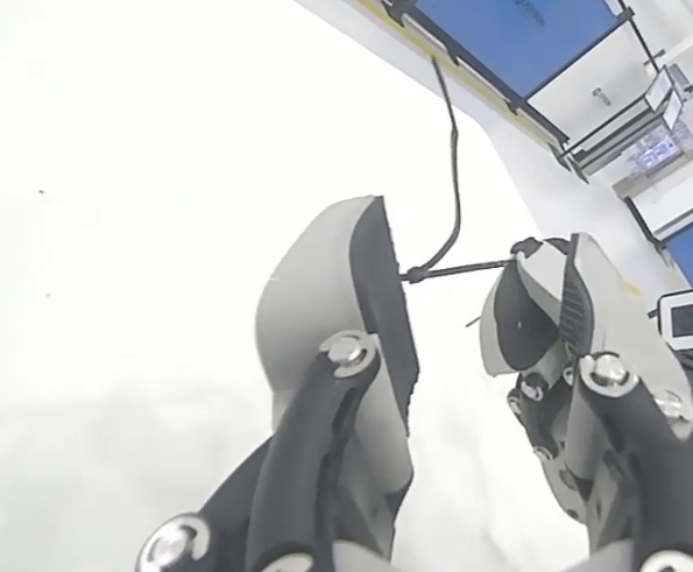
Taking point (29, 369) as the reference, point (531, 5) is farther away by 183.3 centimetres.
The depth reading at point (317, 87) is 45.1 centimetres.
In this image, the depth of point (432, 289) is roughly 42.4 centimetres.
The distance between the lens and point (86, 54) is 30.4 centimetres.
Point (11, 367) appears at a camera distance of 21.8 centimetres.
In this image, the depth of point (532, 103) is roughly 256.7 centimetres.
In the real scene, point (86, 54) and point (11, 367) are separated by 17.4 centimetres, point to point.
